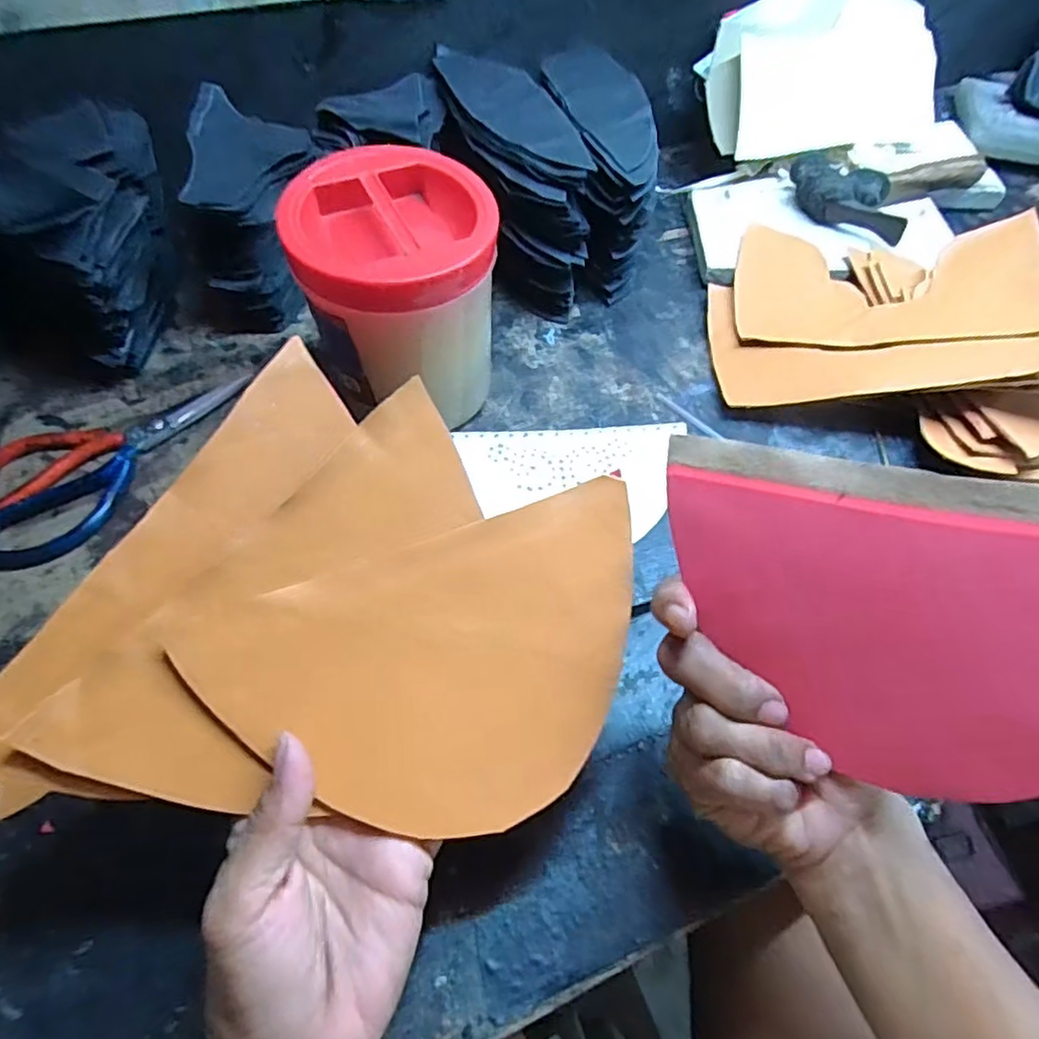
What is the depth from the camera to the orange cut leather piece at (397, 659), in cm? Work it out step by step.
Opposite edges: (165, 660), (628, 509)
Actual span across the view ≈ 19.7 cm
Span in pixels = √((628 - 165)² + (660 - 509)²) = 487 px
Focal length ≈ 630 px
Distance = focal length · actual span / span in pixels = 630 · 19.7 / 487 = 25.5 cm
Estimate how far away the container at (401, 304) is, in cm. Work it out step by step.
Opposite edges: (361, 146), (361, 415)
Actual span across the view ≈ 17.3 cm
Span in pixels = 415 - 146 = 269 px
Distance = focal length · actual span / span in pixels = 630 · 17.3 / 269 = 40.5 cm
